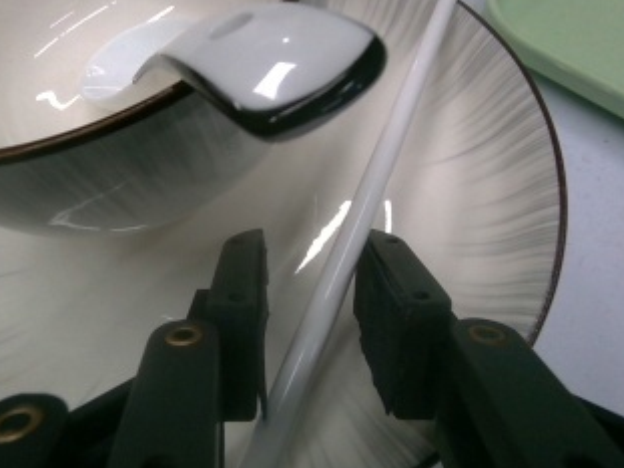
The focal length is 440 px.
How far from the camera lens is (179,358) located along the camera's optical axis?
6.1 centimetres

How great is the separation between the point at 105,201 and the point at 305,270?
2.46 inches

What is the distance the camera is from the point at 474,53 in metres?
0.132

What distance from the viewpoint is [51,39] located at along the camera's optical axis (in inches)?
5.21

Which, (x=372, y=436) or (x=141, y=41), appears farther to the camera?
(x=141, y=41)

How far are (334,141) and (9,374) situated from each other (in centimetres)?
11.5

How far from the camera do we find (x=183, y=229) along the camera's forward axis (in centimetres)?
13.1

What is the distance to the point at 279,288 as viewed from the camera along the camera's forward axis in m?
0.123

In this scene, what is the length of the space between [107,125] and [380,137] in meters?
0.088

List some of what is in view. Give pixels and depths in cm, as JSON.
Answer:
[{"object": "plate", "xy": [486, 197], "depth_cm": 12.2}, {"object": "white chopstick", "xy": [346, 268], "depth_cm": 9.4}]

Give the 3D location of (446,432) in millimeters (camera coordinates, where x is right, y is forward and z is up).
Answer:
(21, 70, -31)

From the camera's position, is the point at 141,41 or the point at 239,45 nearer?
the point at 239,45

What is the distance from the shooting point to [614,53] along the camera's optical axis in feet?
0.529

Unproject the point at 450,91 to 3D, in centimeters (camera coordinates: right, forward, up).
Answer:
(4.2, 13.8, 4.4)

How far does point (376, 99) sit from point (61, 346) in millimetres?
123

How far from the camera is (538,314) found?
0.093 metres

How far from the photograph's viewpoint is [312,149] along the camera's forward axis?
0.469 ft

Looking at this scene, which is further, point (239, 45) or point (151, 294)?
point (151, 294)
